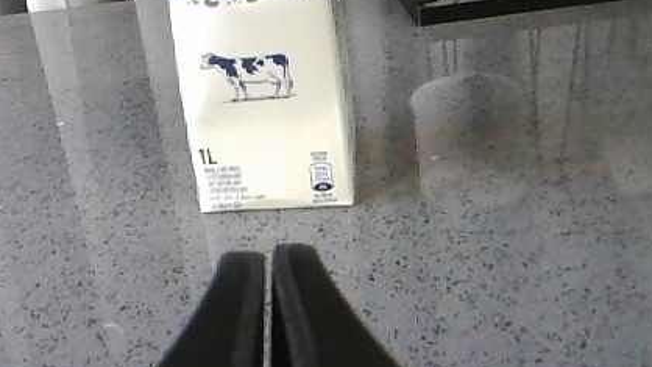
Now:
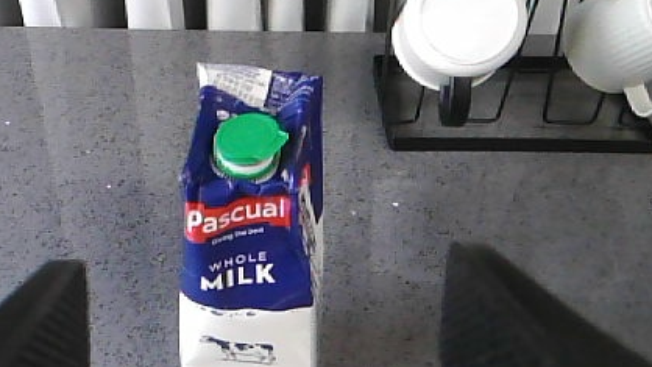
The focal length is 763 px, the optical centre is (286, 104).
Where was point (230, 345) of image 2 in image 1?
[236, 67]
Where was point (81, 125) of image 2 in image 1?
[85, 56]
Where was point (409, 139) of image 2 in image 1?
[437, 8]
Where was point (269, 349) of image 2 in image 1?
[283, 64]
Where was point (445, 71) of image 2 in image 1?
out of view
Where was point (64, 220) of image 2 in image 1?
[66, 112]
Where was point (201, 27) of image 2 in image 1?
out of view
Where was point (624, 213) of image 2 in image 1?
out of view
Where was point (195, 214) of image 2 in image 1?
out of view
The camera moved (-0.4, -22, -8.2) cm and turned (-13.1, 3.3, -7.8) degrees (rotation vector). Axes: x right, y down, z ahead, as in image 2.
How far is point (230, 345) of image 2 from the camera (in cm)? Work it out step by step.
In image 1: (236, 67)
Lens distortion: small
Without the rotation = (236, 67) rotated by (13.1, -3.3, 7.8) degrees = (207, -123)
Shift in y = -123 - 345 = -468 px
Pixels from centre = -123 - 104 = -227 px
Depth = (focal length · move down - pixels from centre · move ahead) / shift = (763 · (-22) - (-227) · (-8.2)) / (-468) = (-16786 - 1861.4) / (-468) = -18647.4 / (-468) = 39.8 cm
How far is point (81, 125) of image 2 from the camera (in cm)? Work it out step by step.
In image 1: (85, 56)
Lens distortion: small
Without the rotation = (85, 56) rotated by (13.1, -3.3, 7.8) degrees = (48, -159)
Shift in y = -159 - 125 = -284 px
Pixels from centre = -159 - 104 = -263 px
Depth = (focal length · move down - pixels from centre · move ahead) / shift = (763 · (-22) - (-263) · (-8.2)) / (-284) = (-16786 - 2156.6) / (-284) = -18942.6 / (-284) = 66.7 cm
